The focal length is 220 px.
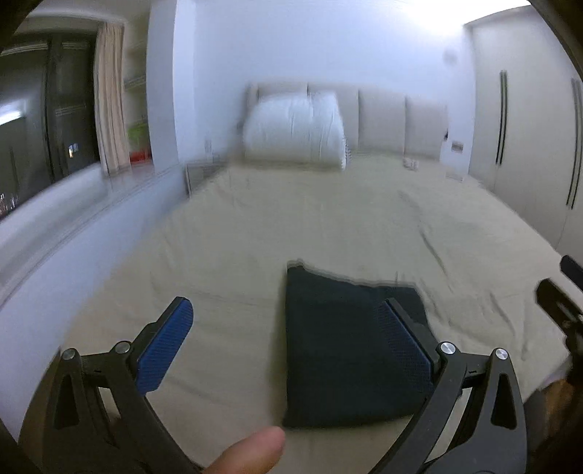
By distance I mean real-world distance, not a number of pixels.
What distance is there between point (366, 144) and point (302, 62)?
3.046ft

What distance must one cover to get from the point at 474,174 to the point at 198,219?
8.864 feet

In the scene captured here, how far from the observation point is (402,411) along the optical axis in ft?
0.64

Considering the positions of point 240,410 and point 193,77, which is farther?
point 193,77

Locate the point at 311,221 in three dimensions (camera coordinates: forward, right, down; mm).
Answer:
(664, 61, -53)

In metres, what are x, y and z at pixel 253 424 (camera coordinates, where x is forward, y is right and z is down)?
(0.208, -0.046, 0.227)

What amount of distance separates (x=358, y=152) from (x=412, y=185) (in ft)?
2.71

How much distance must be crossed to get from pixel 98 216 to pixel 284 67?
71.45 inches

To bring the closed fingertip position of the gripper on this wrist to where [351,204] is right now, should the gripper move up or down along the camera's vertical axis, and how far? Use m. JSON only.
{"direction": "up", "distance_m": 0.158}

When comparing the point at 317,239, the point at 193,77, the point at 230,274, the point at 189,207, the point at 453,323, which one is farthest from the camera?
the point at 193,77

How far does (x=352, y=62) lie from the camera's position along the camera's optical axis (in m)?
1.51

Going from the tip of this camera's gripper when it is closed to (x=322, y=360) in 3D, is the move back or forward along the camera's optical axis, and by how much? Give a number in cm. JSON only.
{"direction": "forward", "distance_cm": 13.3}

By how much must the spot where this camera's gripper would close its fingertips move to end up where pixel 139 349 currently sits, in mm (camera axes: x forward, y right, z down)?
(-69, -54, 5)

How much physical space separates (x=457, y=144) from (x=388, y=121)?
0.95 metres

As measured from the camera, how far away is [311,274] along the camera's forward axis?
1.403 ft

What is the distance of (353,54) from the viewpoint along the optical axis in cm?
147.1

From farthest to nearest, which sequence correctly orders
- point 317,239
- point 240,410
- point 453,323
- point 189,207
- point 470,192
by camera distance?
point 470,192 > point 189,207 > point 317,239 > point 453,323 > point 240,410

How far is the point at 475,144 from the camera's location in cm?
172.7

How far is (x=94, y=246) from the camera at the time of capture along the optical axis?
878 mm

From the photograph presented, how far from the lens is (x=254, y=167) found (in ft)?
4.05

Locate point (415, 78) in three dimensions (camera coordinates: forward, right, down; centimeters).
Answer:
(151.3, 118.6, -152.3)

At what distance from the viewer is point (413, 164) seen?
1.44 meters

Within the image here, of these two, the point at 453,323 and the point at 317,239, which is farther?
the point at 317,239

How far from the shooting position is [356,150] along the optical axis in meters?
1.76

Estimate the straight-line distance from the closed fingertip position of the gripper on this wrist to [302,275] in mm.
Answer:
297

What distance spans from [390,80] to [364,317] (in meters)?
2.15

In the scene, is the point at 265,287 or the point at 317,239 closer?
the point at 265,287
